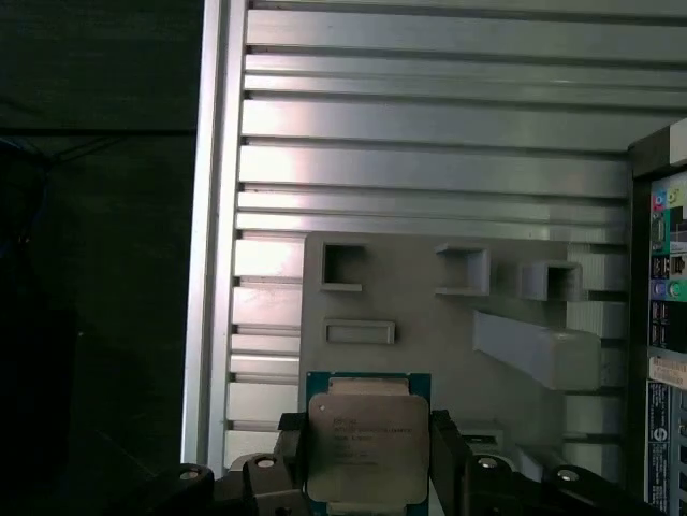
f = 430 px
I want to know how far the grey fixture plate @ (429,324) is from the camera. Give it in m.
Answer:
about 0.349m
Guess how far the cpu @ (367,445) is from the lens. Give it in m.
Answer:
about 0.149m
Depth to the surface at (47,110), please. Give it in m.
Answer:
about 1.251m
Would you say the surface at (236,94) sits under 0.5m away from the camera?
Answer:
yes
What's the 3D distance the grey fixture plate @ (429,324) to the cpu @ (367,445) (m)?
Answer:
about 0.210m
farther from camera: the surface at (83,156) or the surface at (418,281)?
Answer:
the surface at (83,156)
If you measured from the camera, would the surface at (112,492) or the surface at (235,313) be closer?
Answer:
the surface at (235,313)
